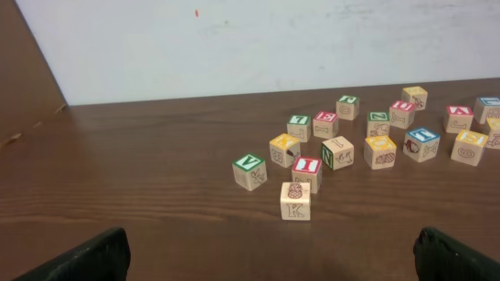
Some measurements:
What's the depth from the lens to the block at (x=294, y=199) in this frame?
30.3 cm.
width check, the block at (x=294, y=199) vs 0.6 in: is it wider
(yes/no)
Yes.
